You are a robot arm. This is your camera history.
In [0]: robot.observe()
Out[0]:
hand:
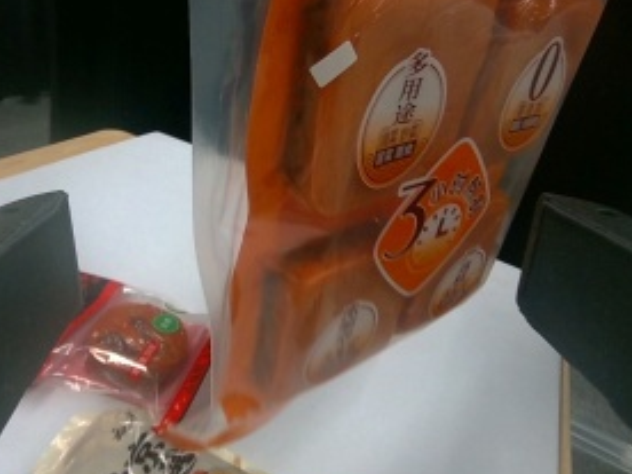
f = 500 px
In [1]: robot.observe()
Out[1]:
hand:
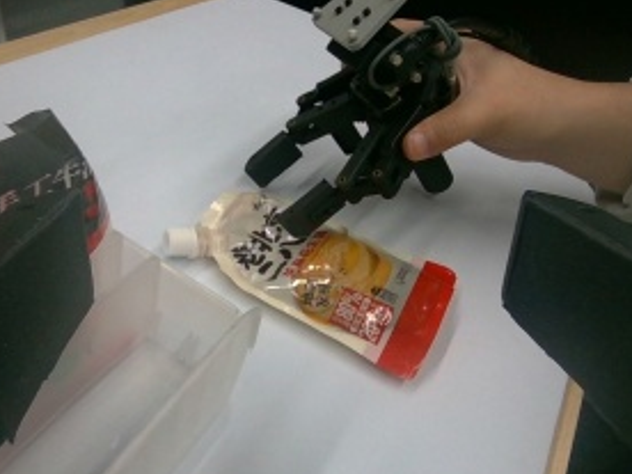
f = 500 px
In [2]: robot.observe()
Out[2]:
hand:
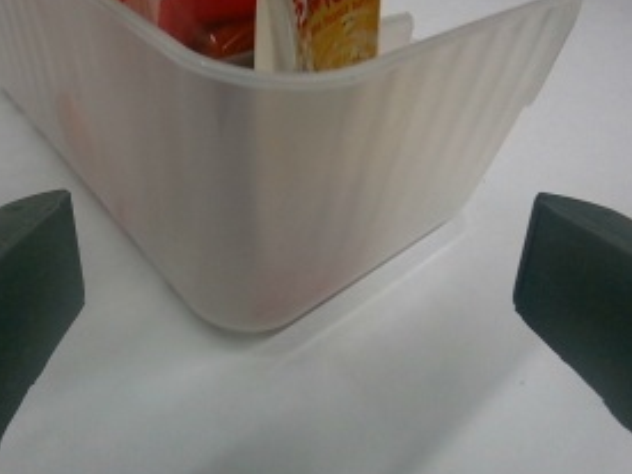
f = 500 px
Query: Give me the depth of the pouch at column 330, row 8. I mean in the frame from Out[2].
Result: 129 millimeters or so.
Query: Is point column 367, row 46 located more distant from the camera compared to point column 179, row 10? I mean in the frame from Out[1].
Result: No
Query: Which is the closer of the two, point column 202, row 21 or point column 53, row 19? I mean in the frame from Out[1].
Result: I'd say point column 202, row 21.
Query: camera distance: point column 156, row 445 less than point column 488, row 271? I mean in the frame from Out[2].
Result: Yes
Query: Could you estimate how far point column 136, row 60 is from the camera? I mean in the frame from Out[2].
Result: About 100 millimeters from the camera.
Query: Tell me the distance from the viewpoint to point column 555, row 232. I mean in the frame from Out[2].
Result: Depth: 89 millimeters.
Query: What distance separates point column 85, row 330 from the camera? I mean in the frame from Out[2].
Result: The depth is 145 millimeters.
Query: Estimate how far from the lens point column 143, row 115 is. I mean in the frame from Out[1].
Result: Roughly 409 millimeters.
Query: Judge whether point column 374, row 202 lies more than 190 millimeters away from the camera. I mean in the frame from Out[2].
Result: No
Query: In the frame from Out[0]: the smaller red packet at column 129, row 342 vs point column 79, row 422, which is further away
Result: The smaller red packet at column 129, row 342 sits farther back.
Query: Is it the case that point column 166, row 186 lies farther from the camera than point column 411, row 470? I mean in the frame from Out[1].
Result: Yes
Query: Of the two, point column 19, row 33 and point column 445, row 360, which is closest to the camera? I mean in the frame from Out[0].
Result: That's point column 445, row 360.
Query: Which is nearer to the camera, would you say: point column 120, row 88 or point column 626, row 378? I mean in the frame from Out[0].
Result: Point column 626, row 378 sits closer.
